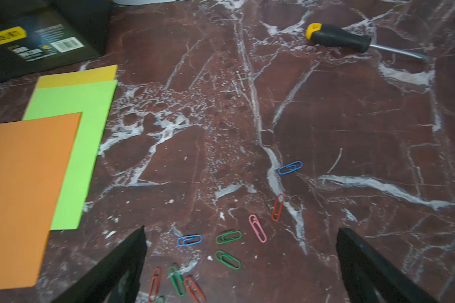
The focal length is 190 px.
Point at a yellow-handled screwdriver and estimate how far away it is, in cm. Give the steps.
Pixel: (340, 39)
Edges: (306, 30), (427, 58)
Size in pixels = sqrt((427 - 306)**2 + (58 - 30)**2) = 124 px
True size ~ 16.5 cm
Depth = focal length * true size / size in pixels = 190 * 16.5 / 124 = 25.3 cm
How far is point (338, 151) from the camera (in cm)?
23.2
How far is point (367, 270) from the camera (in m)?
0.074
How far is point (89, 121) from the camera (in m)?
0.298
